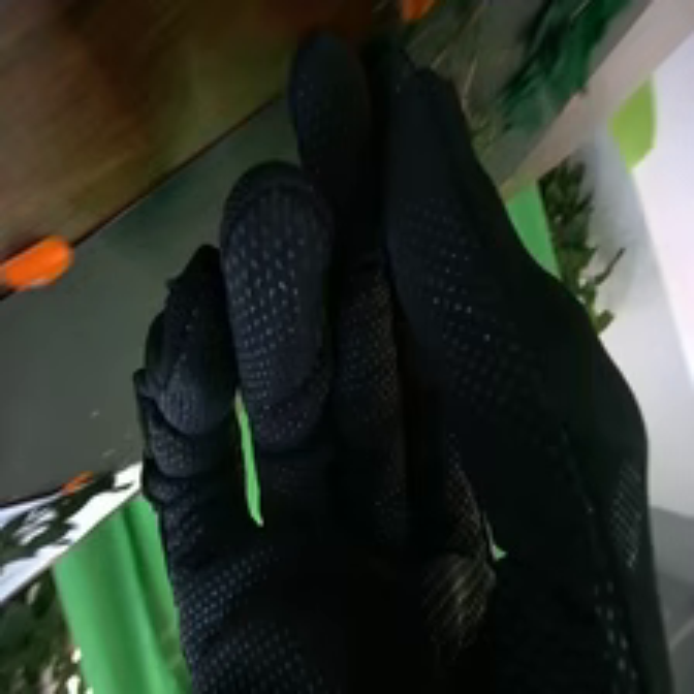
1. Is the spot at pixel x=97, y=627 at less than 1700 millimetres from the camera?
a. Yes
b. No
a
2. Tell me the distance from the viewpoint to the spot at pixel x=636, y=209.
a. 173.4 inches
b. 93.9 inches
b
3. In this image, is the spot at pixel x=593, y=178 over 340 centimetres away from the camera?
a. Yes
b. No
b
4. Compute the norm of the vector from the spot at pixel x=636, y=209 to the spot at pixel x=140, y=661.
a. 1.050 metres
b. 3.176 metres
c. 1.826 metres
b
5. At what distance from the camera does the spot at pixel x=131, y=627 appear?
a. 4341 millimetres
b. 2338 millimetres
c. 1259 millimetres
c
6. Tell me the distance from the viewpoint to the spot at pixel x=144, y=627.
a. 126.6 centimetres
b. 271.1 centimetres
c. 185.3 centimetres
a
